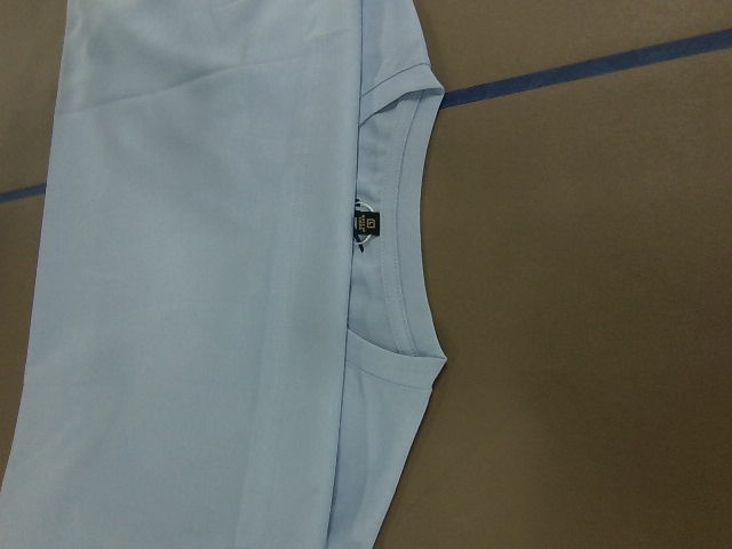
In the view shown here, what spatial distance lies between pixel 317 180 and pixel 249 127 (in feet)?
0.230

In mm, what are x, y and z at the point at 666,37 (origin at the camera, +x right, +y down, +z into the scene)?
(156, -123, 276)

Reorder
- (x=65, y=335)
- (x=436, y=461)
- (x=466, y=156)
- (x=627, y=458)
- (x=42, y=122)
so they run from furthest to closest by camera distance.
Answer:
(x=42, y=122), (x=65, y=335), (x=466, y=156), (x=436, y=461), (x=627, y=458)

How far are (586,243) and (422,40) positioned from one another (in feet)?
0.521

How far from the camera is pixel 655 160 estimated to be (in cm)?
26.6

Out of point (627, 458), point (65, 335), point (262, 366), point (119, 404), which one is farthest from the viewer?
point (65, 335)

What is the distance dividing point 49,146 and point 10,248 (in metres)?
0.089

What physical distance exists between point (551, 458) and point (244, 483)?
0.175 m

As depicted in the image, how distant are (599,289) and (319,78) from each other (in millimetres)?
218

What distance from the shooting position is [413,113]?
317mm

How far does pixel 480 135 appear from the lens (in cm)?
30.2

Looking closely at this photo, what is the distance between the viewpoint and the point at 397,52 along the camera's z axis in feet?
1.081

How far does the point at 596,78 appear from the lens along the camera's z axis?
284 millimetres

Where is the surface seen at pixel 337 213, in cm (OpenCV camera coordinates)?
(-1.8, -3.6, 32.2)

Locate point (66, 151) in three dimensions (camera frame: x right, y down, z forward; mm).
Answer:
(-241, -98, 424)

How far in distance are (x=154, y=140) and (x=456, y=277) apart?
0.251m

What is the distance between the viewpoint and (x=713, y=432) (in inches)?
9.30

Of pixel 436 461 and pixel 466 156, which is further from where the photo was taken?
pixel 466 156

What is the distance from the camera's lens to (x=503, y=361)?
274mm

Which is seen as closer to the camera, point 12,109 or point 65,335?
point 65,335

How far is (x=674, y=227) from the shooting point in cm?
25.8

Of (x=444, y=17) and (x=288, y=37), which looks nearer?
(x=444, y=17)

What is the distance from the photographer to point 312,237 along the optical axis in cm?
32.7
